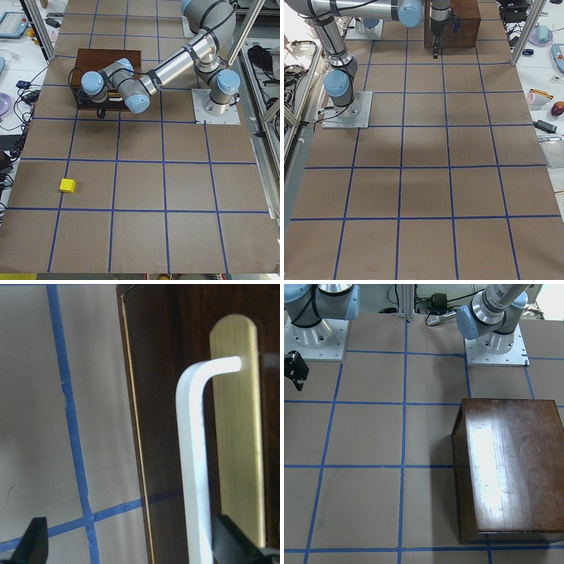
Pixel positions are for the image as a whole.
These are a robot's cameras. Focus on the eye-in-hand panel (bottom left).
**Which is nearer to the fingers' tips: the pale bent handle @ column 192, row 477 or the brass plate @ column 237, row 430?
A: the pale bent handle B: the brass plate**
A: the pale bent handle

